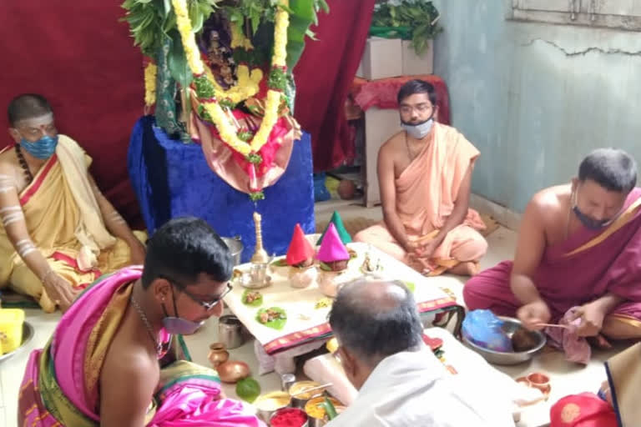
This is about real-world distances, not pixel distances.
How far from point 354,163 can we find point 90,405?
473cm

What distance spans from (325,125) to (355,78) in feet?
1.70

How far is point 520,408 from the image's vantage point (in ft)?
8.98

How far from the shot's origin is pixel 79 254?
14.0ft

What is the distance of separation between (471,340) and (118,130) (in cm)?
335

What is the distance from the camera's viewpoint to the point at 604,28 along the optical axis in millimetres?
4156

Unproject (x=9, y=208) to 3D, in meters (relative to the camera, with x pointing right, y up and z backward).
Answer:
(-1.99, 0.03, -4.11)

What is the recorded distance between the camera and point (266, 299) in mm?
3287

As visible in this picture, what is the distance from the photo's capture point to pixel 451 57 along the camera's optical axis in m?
5.80

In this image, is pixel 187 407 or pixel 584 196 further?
pixel 584 196

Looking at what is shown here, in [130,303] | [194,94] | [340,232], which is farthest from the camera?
[194,94]

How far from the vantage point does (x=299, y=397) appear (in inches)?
102

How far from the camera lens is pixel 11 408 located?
3070 millimetres

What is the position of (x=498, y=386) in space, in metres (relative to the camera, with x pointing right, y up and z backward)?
(0.75, -0.73, -2.71)

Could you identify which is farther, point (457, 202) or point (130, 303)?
point (457, 202)

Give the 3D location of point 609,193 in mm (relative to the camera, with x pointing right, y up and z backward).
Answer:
(1335, 91, -2963)

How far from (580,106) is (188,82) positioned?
2.70 metres

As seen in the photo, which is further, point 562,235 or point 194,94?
point 194,94

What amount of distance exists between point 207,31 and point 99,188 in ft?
5.54

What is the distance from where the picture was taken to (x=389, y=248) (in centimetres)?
446

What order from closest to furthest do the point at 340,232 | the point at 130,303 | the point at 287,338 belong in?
the point at 130,303
the point at 287,338
the point at 340,232

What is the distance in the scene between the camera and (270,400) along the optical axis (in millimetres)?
2650

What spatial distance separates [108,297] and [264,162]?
95.3 inches
